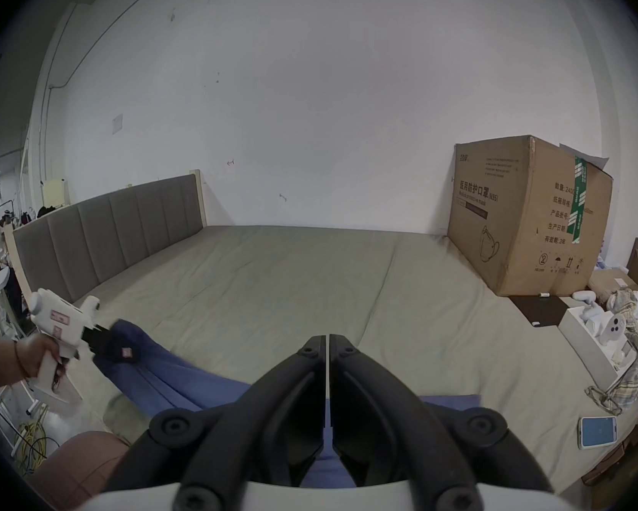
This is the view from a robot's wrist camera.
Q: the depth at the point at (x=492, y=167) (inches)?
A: 22.1 inches.
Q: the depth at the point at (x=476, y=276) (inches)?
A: 25.4 inches.
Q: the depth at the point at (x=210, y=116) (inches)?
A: 41.6 inches.
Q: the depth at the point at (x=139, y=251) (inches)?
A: 32.5 inches.
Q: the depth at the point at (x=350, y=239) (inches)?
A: 39.3 inches.
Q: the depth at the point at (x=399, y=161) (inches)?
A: 38.6 inches.
